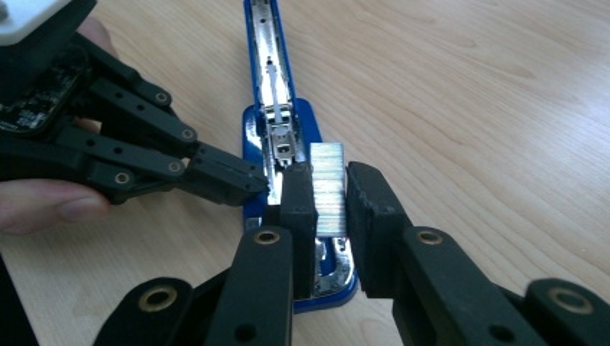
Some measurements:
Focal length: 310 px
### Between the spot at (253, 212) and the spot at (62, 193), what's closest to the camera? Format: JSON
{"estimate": "spot at (62, 193)"}

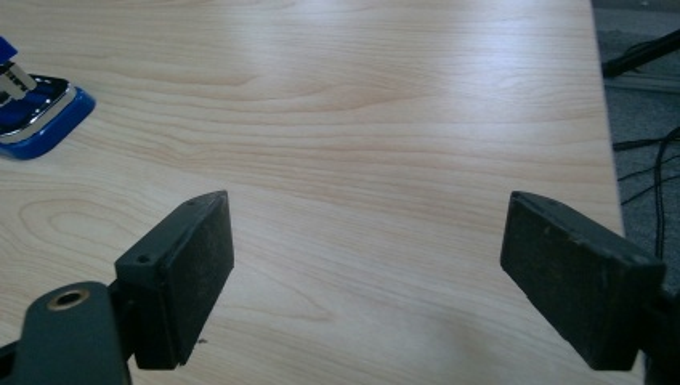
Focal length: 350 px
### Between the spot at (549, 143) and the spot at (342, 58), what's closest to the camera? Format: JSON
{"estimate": "spot at (549, 143)"}

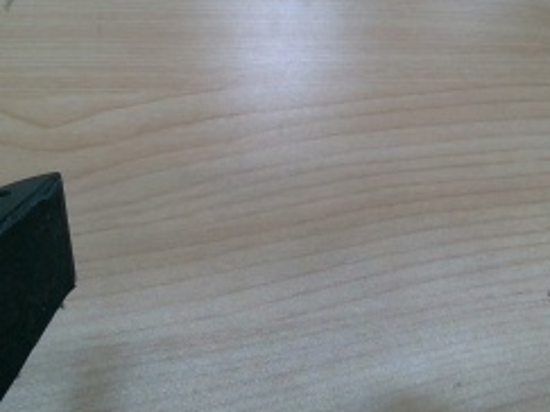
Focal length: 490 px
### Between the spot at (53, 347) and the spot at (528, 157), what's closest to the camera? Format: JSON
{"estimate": "spot at (53, 347)"}

